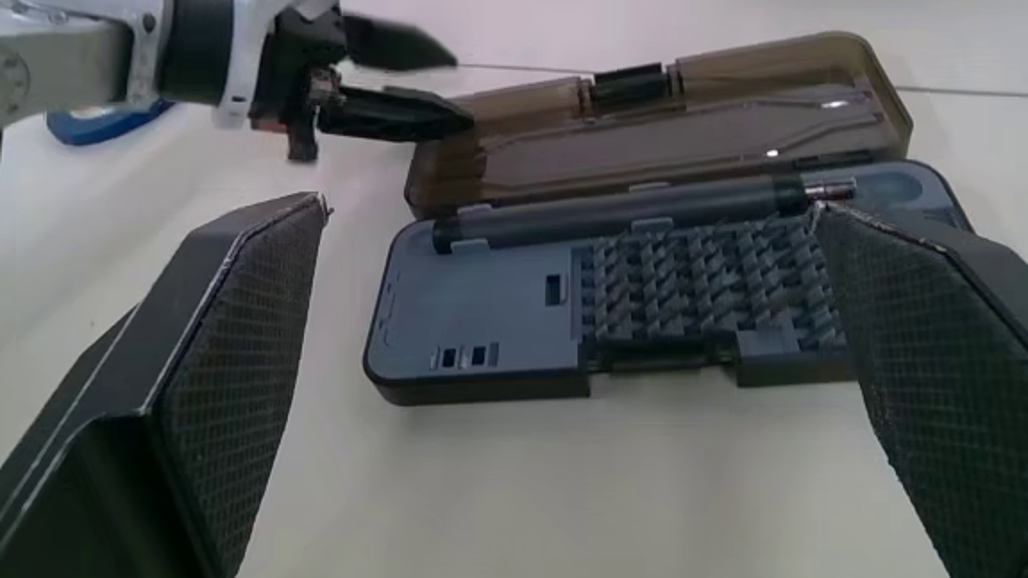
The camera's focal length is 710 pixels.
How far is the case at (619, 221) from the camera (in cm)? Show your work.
Physical span: about 20.5 cm
Endpoints: (396, 238), (954, 197)
Span in the image = sqrt((954 - 396)^2 + (238 - 197)^2) = 560 px
Depth = focal length * physical span / span in the image = 710 * 20.5 / 560 = 26.0 cm
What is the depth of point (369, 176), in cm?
35.9
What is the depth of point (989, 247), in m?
0.074
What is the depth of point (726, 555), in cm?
18.8
